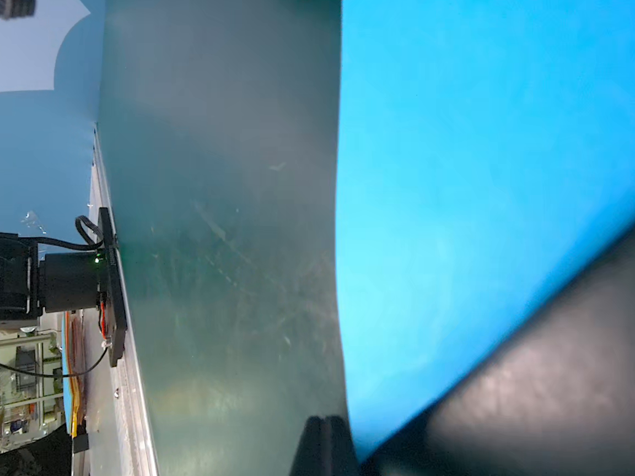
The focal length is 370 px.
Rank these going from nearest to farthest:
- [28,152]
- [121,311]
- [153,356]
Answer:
[153,356]
[121,311]
[28,152]

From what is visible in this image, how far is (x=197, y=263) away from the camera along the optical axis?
190 millimetres

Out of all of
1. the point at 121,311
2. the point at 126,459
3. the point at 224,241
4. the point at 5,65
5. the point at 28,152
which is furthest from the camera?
the point at 28,152

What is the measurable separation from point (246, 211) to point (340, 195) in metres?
0.057

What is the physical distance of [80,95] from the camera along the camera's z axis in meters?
0.587

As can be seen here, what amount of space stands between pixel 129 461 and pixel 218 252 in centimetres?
28.6

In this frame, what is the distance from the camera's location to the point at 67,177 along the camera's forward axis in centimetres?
65.7

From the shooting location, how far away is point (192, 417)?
0.662 ft

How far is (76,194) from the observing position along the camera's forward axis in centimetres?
68.7

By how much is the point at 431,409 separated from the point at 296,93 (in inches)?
3.30

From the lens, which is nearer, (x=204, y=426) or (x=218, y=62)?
(x=218, y=62)

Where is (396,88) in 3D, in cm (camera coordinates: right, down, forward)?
(1.5, -2.6, 7.0)

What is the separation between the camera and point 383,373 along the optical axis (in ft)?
0.279

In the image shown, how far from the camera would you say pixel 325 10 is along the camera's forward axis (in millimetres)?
91

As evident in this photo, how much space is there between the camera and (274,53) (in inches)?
4.59

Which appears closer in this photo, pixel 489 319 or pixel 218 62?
pixel 489 319

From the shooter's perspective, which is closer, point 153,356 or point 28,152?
point 153,356

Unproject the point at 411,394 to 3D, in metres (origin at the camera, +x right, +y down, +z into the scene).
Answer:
(0.020, 0.031, 0.080)

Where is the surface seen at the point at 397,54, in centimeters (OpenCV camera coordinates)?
(1.5, -3.2, 6.9)

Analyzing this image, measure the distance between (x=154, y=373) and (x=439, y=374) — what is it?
26.2 cm

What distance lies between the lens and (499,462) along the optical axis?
0.215 feet

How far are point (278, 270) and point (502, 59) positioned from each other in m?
0.086

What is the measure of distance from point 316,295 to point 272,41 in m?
0.075
